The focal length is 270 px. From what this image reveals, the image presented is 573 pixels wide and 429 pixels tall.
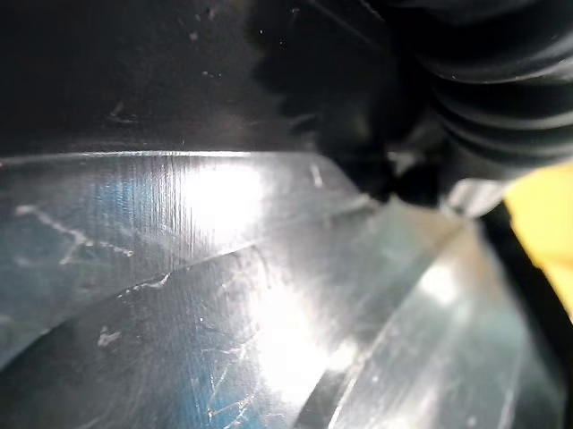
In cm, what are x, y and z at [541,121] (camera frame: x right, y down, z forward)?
(5.9, -2.4, 6.4)

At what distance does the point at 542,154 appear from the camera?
3.52 inches

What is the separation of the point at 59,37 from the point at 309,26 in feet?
0.257

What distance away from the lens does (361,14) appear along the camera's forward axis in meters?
0.064

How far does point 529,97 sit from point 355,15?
0.049 m

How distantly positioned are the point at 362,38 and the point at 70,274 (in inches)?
4.73

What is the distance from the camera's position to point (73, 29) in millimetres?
80

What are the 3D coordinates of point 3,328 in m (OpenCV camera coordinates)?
(-0.078, 0.029, 0.072)

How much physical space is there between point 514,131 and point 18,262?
0.182m

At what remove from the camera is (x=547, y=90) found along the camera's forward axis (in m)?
0.065

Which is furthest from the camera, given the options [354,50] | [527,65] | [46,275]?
[46,275]

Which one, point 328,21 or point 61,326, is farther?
point 61,326

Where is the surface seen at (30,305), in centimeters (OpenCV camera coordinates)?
(-8.7, 2.8, 8.9)

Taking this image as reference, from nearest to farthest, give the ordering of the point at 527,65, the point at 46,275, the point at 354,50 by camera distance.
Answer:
the point at 527,65
the point at 354,50
the point at 46,275

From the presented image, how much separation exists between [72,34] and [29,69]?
0.71 inches

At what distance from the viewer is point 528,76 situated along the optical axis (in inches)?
2.14

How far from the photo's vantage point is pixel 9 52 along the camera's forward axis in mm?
78

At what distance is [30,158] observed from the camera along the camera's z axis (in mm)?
97

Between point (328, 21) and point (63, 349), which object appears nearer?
point (328, 21)

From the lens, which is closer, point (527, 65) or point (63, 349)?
point (527, 65)

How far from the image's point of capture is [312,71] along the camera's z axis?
0.262 ft

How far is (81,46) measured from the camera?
8.7 cm

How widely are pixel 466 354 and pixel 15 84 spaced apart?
0.206m
